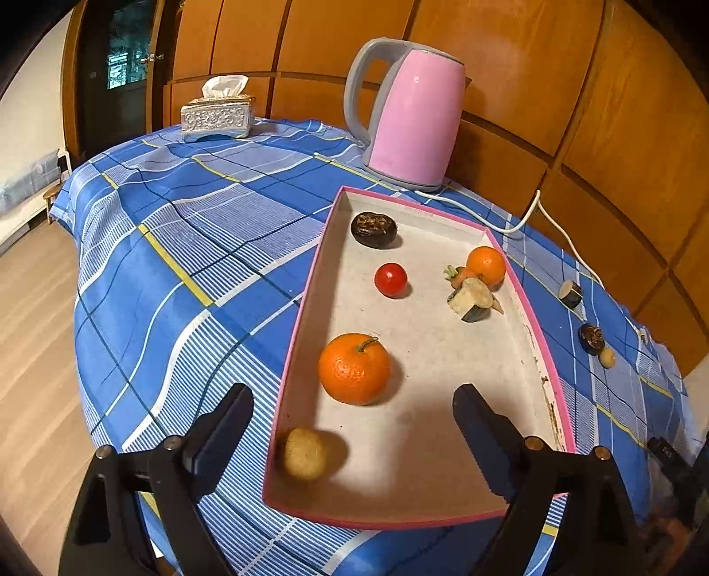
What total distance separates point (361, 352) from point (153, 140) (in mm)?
730

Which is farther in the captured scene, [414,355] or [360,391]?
[414,355]

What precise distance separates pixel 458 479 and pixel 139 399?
0.231 meters

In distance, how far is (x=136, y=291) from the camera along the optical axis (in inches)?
7.06

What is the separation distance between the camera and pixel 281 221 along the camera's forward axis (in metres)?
0.261

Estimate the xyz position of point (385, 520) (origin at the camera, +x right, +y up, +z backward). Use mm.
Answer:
(16, -104, -103)

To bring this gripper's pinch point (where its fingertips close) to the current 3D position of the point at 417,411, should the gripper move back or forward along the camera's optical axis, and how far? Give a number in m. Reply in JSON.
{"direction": "forward", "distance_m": 0.020}

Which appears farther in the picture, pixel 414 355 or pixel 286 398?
pixel 414 355

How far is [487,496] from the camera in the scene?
11.8cm

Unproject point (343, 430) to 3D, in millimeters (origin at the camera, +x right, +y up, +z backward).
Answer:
(-4, -64, -135)

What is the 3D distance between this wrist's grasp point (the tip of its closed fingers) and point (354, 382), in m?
0.005

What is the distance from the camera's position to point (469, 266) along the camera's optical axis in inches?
9.38

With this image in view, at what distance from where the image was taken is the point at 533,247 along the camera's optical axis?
38.4 centimetres

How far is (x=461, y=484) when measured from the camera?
0.401 ft

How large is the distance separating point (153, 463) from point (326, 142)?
0.573 m

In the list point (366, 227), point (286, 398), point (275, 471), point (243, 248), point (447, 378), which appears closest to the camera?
point (275, 471)

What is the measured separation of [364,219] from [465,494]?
0.762ft

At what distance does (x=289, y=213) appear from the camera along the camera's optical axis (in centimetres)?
27.4

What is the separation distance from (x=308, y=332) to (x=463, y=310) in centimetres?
12.5

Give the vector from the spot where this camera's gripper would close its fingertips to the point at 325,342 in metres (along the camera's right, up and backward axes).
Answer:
(-0.016, 0.014, -0.040)

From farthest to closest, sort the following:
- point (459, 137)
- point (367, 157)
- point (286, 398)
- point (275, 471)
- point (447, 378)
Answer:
point (459, 137)
point (367, 157)
point (447, 378)
point (286, 398)
point (275, 471)

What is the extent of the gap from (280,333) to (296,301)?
3.0cm

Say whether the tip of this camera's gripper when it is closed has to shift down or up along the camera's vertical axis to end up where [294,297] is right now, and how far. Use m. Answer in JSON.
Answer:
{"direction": "up", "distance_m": 0.043}

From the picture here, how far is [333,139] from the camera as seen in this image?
494 millimetres

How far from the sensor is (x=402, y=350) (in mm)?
179

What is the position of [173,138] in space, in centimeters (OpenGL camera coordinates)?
(-42.8, 41.0, -45.1)

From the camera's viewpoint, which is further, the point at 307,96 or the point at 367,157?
the point at 307,96
